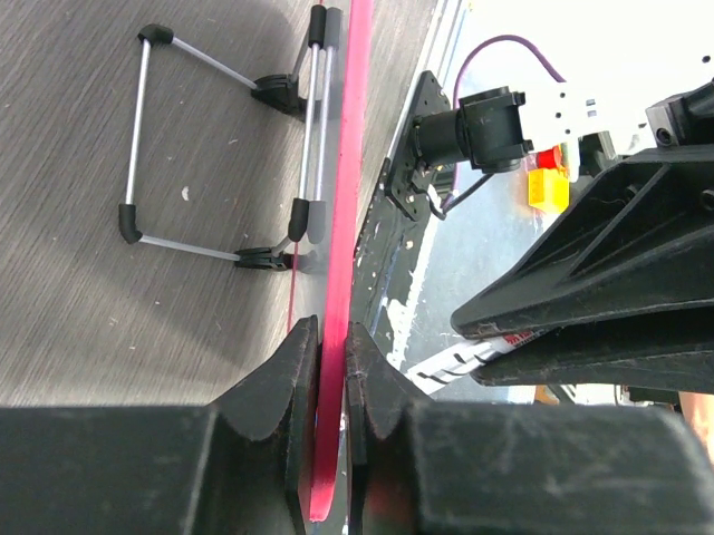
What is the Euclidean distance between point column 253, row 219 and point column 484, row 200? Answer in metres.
Best guess: 0.472 metres.

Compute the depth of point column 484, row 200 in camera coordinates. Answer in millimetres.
Close to 770 millimetres.

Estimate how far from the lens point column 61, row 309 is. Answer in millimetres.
Looks like 281 millimetres.

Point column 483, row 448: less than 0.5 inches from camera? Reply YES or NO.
NO

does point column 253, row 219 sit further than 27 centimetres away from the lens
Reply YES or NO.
YES

